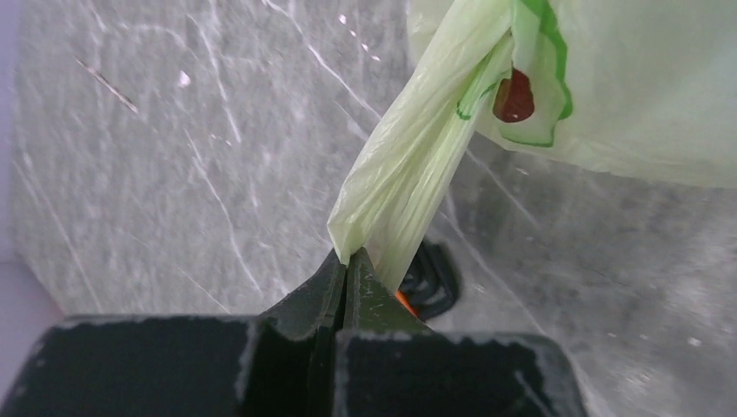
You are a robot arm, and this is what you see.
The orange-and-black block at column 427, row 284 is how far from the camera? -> 187 millimeters
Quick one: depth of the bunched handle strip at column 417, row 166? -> 141 millimeters
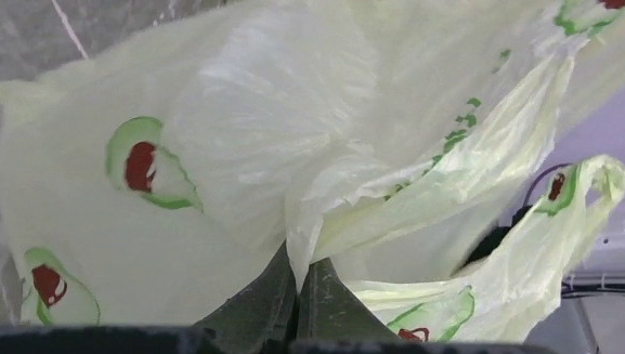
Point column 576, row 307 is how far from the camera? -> 936 millimeters
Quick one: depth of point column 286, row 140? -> 174 millimeters
